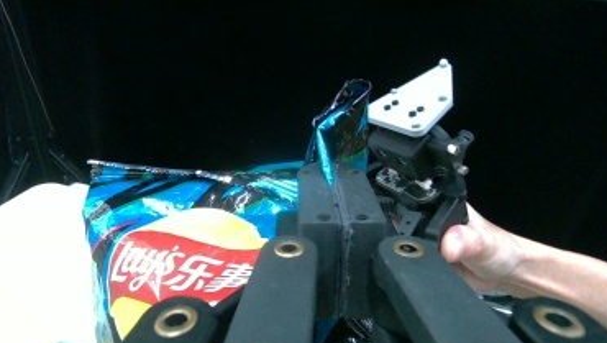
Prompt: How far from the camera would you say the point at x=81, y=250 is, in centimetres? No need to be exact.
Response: It's about 40 centimetres away.

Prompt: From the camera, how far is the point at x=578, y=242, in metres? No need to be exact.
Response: Somewhere near 1.21 metres.

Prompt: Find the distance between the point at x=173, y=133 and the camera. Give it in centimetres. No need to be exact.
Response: 131 centimetres from the camera.

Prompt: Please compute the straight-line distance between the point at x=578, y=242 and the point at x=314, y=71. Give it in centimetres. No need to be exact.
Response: I get 104 centimetres.

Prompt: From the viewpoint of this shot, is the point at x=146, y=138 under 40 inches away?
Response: no

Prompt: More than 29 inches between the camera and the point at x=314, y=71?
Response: yes

